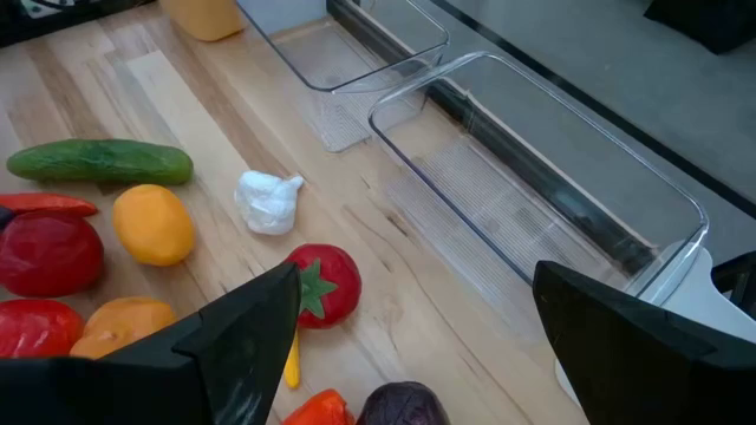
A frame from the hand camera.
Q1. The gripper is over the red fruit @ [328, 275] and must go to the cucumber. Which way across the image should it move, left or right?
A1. Left

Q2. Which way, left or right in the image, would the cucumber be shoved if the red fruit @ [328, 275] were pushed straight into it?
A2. Left

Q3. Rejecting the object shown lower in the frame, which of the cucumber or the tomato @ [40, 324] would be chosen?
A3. The cucumber

